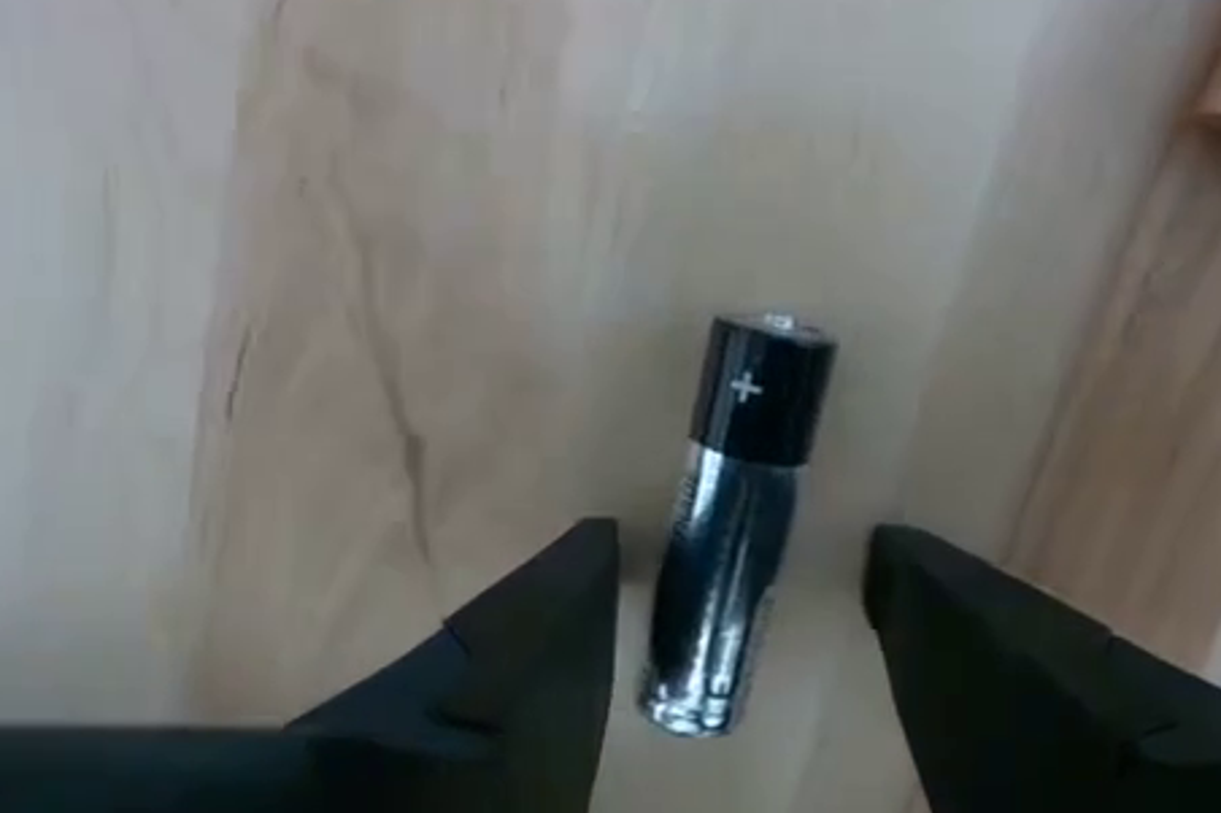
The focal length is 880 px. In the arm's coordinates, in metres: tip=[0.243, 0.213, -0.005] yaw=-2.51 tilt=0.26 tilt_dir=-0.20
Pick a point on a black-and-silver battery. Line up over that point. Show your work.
Black-and-silver battery: pixel (733, 522)
Where the gripper would land: (760, 563)
Error right in the picture ≈ -0.003 m
Error up in the picture ≈ 0.008 m
Picture right, in the arm's axes = (cos(yaw), sin(yaw)) = (cos(-2.51), sin(-2.51)) = (-0.807, -0.590)
Picture up, in the arm's axes = (-sin(yaw), cos(yaw)) = (0.590, -0.807)
Move = error right × picture right + error up × picture up = -0.003 × (-0.807, -0.590) + 0.008 × (0.590, -0.807) = (0.007, -0.005) m
New position = tip + move = (0.243, 0.213) + (0.007, -0.005) = (0.250, 0.208) m
Length of the move = √(0.007² + (-0.005)²) = 0.009 m
Lined up before moving (within 0.02 m)? 0.009 < 0.02, so yes
